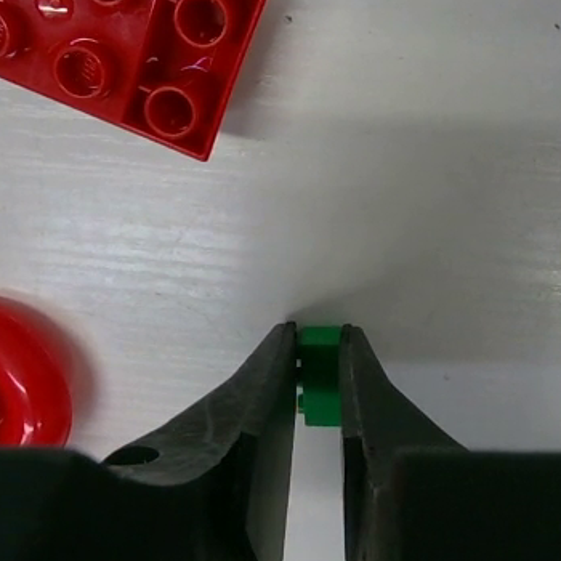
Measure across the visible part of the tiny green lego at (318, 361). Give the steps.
Actual size ≈ 2.3 cm
Opposite edges: (318, 327), (318, 425)
Size in pixels = 425 − 327 = 98 px
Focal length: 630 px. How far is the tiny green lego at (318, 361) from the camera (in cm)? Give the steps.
Distance from the camera = focal length × actual size / size in pixels = 630 × 2.3 / 98 = 14.8 cm
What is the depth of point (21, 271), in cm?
14.3
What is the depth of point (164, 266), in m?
0.142
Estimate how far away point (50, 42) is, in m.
0.103
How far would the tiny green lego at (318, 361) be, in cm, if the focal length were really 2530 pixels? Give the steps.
Distance from the camera = focal length × actual size / size in pixels = 2530 × 2.3 / 98 = 59.4 cm
